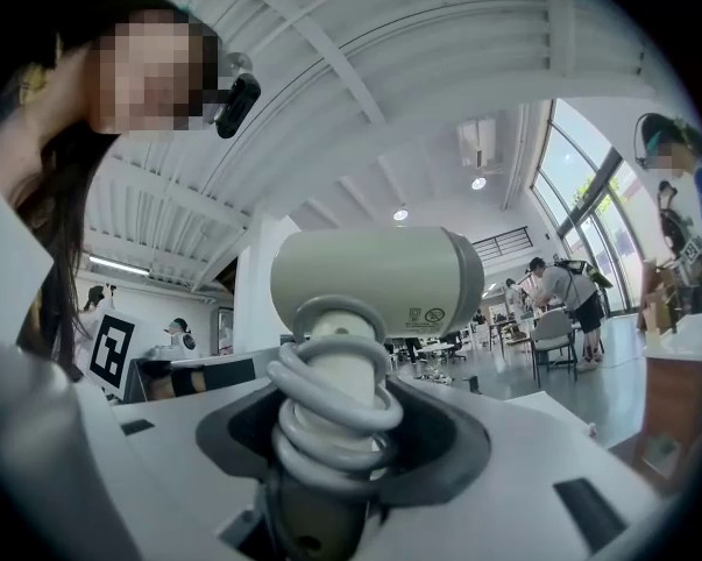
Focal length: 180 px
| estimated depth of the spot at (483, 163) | 3.64m |
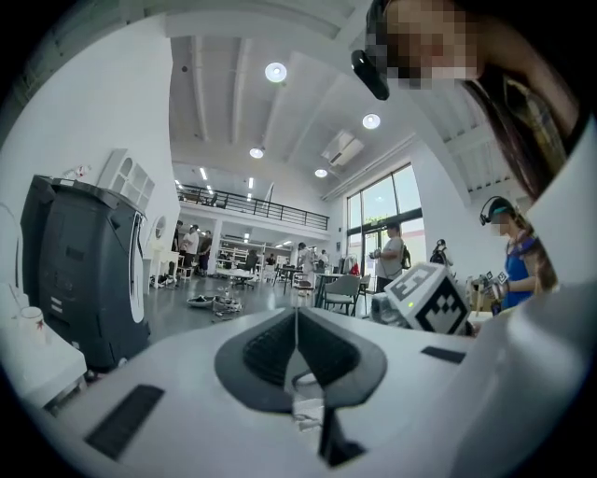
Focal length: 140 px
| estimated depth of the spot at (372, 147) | 4.33m |
